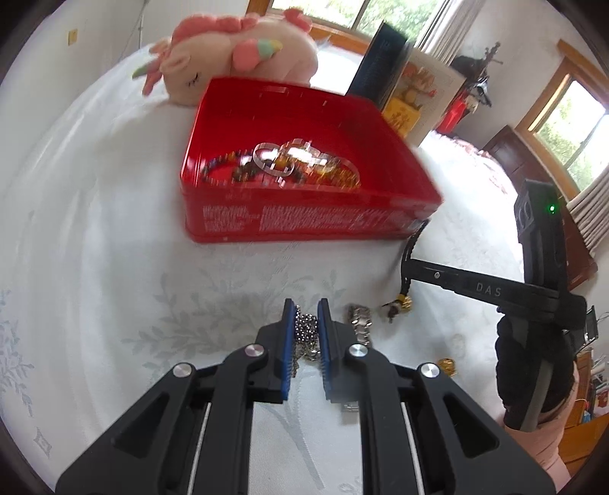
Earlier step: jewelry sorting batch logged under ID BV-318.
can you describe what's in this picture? A black gripper holds a silvery beaded piece over a white patterned tablecloth, with a red box of bracelets, a plush toy and a second gripper held by a gloved hand nearby.
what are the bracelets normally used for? worn on the wrist as jewelry
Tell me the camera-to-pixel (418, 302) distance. Close to 221 millimeters.
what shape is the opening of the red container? roughly rectangular
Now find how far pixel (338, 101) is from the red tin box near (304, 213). About 249 millimeters, straight-line.
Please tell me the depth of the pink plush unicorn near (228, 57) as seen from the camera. Its depth is about 233 millimeters.
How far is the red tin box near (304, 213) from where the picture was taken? Around 182 millimeters.
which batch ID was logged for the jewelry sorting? The batch ID logged was BV-318.
